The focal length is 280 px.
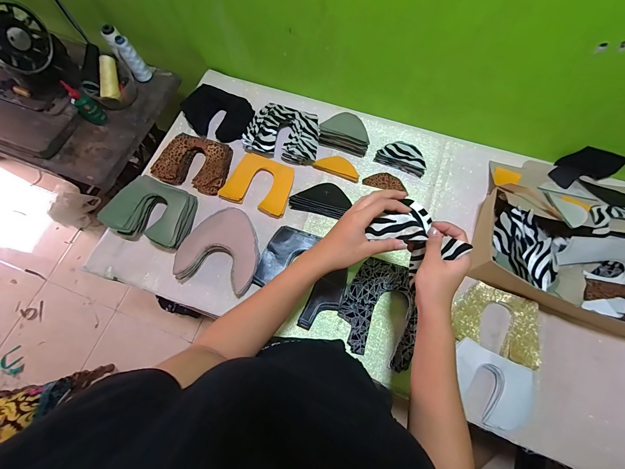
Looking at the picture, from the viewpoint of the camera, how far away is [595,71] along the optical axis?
48.2 cm

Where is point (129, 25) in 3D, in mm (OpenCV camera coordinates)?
(-506, -575, 778)

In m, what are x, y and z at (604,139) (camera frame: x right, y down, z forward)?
(0.614, -0.200, 0.594)

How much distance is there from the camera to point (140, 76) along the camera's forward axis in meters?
0.795

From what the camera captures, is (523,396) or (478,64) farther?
(478,64)

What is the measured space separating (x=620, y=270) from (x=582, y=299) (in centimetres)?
11.5

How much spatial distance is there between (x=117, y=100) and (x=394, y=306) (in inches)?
34.17

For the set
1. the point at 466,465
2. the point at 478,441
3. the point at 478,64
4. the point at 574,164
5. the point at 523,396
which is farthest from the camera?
the point at 478,441

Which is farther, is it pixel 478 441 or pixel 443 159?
pixel 478 441

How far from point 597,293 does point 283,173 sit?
0.680m

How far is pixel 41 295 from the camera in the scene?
139.8 centimetres

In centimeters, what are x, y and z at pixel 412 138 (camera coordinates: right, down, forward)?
(25.4, -24.4, 71.8)

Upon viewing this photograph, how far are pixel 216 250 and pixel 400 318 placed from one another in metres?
0.409

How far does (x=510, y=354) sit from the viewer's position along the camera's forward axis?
21.38 inches

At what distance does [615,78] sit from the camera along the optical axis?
0.488m

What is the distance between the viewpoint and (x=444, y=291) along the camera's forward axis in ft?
1.135

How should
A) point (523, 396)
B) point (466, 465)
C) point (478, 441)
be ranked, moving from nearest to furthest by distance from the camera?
point (466, 465) < point (523, 396) < point (478, 441)

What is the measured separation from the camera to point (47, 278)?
4.645 feet

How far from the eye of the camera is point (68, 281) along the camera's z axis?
141.3 centimetres

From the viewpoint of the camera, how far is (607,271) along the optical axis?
0.561 m

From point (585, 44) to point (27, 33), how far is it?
1.147 meters

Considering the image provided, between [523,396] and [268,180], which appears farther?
[268,180]

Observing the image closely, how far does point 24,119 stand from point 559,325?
55.61 inches
